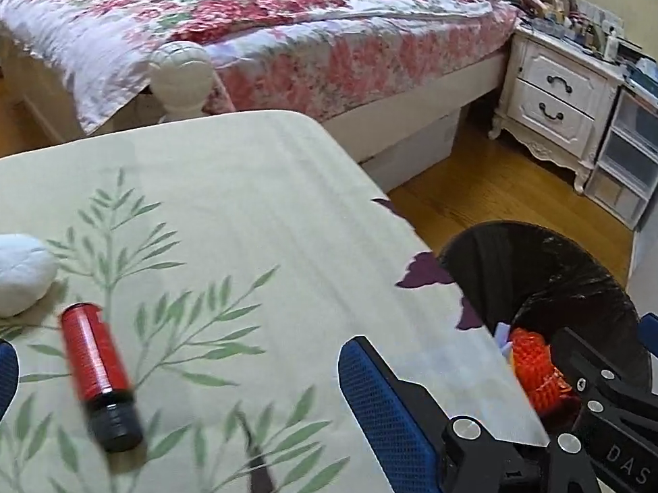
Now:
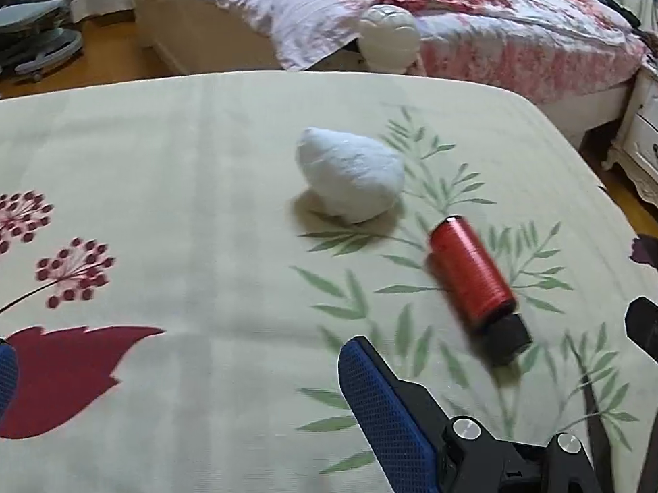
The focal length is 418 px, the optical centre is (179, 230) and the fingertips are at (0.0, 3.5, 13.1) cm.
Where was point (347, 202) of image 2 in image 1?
out of view
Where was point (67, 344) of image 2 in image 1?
out of view
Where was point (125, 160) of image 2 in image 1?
out of view
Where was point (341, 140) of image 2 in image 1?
out of view
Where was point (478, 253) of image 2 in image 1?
[95, 340]
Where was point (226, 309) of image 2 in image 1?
out of view
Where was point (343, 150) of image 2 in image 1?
out of view
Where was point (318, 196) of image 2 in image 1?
out of view
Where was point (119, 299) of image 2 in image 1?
out of view
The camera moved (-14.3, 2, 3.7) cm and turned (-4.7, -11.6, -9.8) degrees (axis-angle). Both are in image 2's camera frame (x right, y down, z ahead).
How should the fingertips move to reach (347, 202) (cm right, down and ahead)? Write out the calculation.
Same point in image 1: out of view, so can't triangulate
Depth ≈ 18.9 cm
Right of the camera ≈ 8.1 cm
Down from the camera ≈ -1.3 cm
Offset = (right, down, depth) − fingertips = (8.1, -1.3, 18.9) − (0.0, 3.5, 13.1) = (8.1, -4.8, 5.8) cm
Would the fingertips close on that exact spot? no
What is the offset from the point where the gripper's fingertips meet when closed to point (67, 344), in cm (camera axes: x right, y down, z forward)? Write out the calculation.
Same point in image 1: out of view, so can't triangulate
Depth ≈ 16.9 cm
Right of the camera ≈ -4.8 cm
Down from the camera ≈ 4.9 cm
Offset = (right, down, depth) − fingertips = (-4.8, 4.9, 16.9) − (0.0, 3.5, 13.1) = (-4.8, 1.4, 3.8) cm
Would the fingertips close on that exact spot? no
